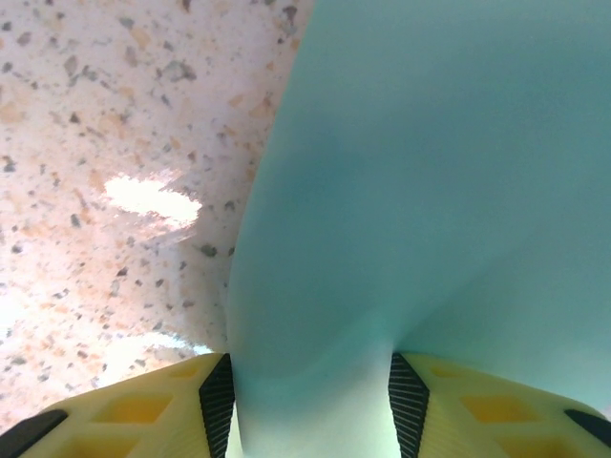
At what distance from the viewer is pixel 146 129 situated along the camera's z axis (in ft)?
0.239

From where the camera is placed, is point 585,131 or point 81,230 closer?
point 585,131

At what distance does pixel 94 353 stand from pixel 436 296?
0.294 feet

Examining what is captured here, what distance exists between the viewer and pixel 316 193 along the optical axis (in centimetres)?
7.1

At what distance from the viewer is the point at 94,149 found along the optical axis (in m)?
0.076

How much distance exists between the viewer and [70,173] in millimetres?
79

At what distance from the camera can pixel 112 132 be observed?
7.4cm

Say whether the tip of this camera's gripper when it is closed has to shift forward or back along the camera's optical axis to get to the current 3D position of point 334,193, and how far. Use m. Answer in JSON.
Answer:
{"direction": "back", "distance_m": 0.022}

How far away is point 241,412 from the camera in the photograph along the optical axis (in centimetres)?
9.8

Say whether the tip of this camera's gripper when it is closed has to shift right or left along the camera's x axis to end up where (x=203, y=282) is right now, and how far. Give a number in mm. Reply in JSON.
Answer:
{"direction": "left", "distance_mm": 25}

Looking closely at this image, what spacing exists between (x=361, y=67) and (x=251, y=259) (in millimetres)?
42

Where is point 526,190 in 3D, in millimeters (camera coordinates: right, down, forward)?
(41, -8, 69)

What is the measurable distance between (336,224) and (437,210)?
19 millimetres

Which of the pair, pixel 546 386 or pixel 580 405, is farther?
pixel 546 386

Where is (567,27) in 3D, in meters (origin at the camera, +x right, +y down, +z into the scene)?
(0.041, -0.032, 0.058)

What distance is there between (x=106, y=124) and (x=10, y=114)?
2.0 cm

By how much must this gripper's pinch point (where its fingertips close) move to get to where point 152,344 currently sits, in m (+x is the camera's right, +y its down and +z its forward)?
(-0.042, -0.005, 0.004)

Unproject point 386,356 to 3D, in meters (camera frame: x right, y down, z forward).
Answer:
(0.019, 0.029, 0.088)

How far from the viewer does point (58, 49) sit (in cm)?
6.8

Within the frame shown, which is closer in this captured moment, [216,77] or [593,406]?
[216,77]

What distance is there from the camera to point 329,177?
0.070m

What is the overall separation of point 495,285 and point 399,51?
0.050 metres

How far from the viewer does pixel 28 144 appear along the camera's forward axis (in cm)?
7.7

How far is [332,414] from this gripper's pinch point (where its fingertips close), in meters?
0.014

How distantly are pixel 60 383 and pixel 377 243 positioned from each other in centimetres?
10.0
